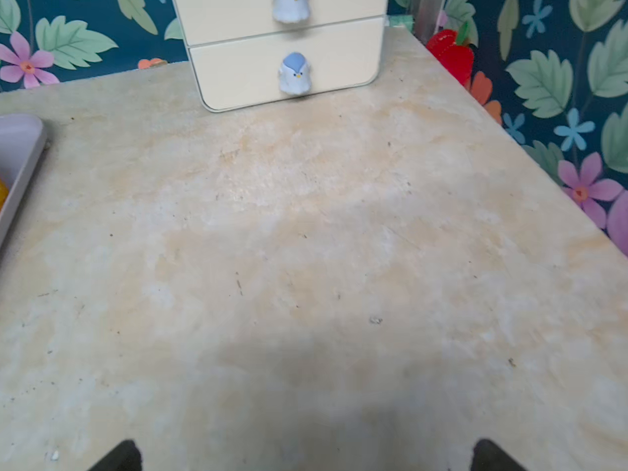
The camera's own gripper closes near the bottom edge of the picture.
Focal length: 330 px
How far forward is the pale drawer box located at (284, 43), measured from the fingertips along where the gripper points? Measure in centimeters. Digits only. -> 27.0
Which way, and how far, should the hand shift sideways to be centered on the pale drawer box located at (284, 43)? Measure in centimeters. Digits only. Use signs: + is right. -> -1.8
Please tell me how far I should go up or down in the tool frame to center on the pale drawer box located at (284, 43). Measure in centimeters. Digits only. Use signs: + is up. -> 12.0
